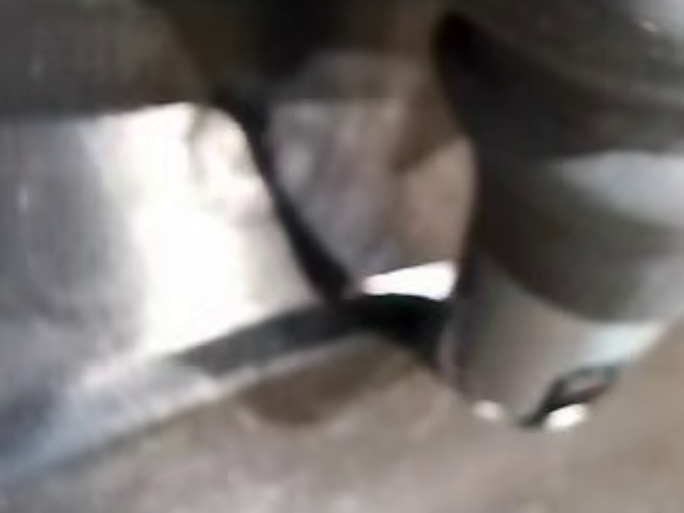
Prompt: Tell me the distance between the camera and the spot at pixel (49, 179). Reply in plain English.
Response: The distance from the camera to the spot at pixel (49, 179) is 10.0 centimetres.

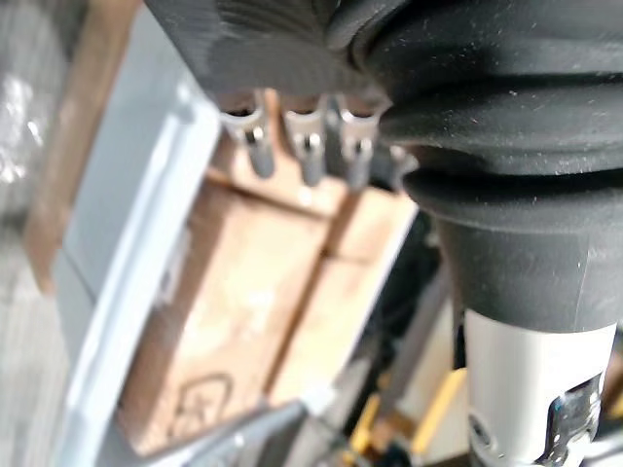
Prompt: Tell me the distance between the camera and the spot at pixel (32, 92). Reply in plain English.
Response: The distance from the camera to the spot at pixel (32, 92) is 46.6 centimetres.

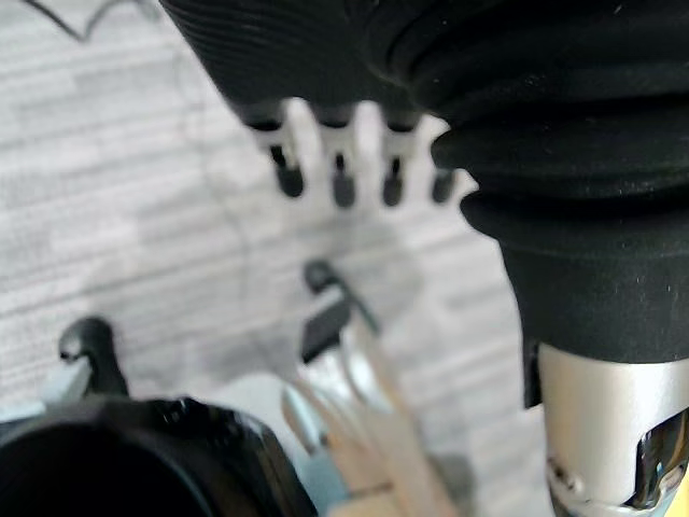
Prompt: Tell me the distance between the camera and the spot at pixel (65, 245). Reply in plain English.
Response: The distance from the camera to the spot at pixel (65, 245) is 51.1 centimetres.

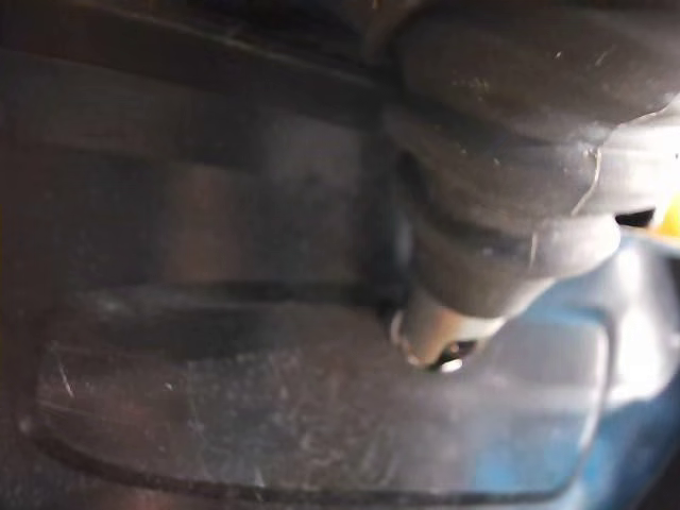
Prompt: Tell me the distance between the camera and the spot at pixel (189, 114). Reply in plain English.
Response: The distance from the camera to the spot at pixel (189, 114) is 7.3 centimetres.

